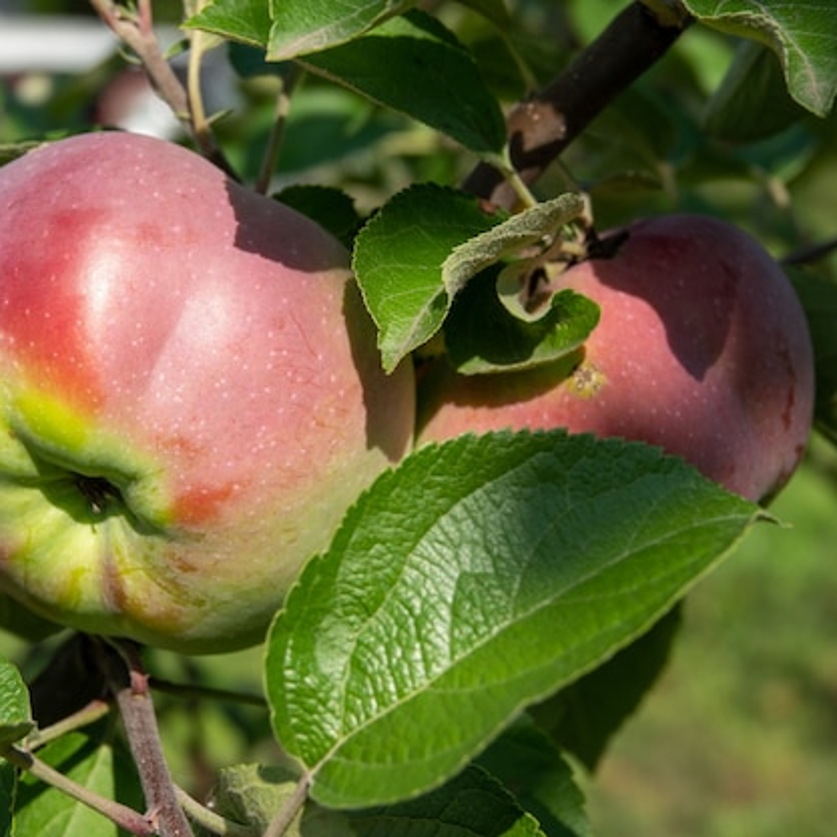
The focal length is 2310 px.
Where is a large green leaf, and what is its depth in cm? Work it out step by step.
Location: (480, 601)
Endpoints: (275, 729), (685, 464)
Apparent span = √((685 − 275)² + (729 − 464)²) = 488 px
True span ≈ 6.9 cm
Depth = focal length × true span / apparent span = 2310 × 6.9 / 488 = 32.7 cm
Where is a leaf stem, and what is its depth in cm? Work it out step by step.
Location: (69, 723)
Endpoints: (27, 745), (109, 705)
Apparent span = √((109 − 27)² + (745 − 705)²) = 91 px
True span ≈ 1.5 cm
Depth = focal length × true span / apparent span = 2310 × 1.5 / 91 = 38.1 cm
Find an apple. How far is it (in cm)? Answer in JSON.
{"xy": [141, 390], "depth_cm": 34.0}
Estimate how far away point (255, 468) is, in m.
0.345
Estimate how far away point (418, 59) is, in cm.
38.3
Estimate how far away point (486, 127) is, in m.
0.382
